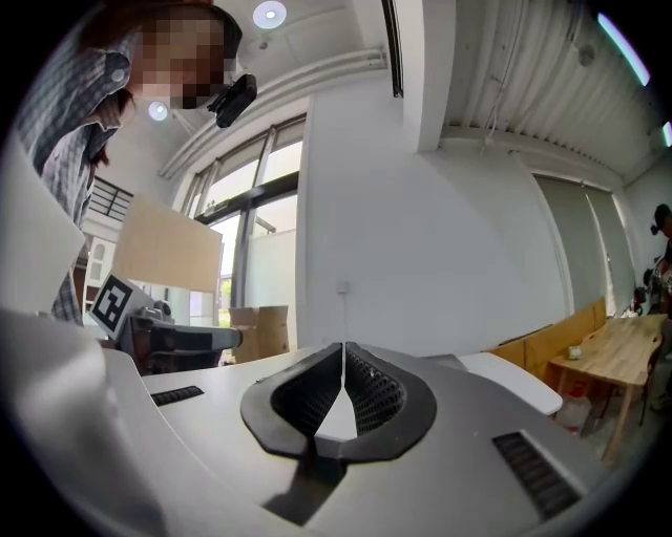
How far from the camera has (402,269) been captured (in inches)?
41.37

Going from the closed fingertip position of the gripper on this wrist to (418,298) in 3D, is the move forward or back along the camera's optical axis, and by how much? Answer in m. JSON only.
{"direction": "forward", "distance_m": 0.879}

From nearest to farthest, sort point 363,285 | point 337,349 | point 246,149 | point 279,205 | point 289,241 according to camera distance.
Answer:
point 337,349 → point 363,285 → point 289,241 → point 279,205 → point 246,149

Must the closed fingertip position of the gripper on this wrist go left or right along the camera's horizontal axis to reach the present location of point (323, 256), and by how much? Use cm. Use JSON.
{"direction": "left", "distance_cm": 13.1}

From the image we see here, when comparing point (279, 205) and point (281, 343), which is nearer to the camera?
point (281, 343)

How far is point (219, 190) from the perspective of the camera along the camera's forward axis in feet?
8.29

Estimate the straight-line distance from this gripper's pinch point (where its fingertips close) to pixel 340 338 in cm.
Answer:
105.2

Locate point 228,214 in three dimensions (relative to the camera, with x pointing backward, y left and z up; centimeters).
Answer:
(-209.6, 176.5, 82.9)

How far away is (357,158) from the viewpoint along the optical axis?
4.407 feet

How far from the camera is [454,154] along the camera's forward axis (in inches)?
43.63

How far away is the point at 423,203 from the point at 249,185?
2.60m

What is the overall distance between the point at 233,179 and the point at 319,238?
8.755 feet

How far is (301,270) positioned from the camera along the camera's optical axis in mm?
1222

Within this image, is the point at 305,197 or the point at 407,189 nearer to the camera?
the point at 407,189

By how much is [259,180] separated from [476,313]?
2973mm

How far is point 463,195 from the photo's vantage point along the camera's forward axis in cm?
102.7

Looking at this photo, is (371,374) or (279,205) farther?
(279,205)

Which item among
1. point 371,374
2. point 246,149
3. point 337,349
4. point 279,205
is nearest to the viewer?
point 371,374

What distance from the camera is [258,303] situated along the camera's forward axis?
166.2 centimetres

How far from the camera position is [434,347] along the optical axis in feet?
2.92

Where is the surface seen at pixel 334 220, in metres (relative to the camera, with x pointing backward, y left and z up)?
(-1.261, 0.060, 0.383)

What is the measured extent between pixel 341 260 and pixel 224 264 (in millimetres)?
1972

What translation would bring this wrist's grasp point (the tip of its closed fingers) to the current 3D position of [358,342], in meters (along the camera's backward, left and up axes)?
(-0.918, -0.122, -0.461)

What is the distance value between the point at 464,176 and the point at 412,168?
0.47 metres

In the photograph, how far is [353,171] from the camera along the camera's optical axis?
4.336ft

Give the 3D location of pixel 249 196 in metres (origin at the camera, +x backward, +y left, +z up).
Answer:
(-1.961, 1.315, 1.011)

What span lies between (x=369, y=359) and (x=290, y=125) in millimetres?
3991
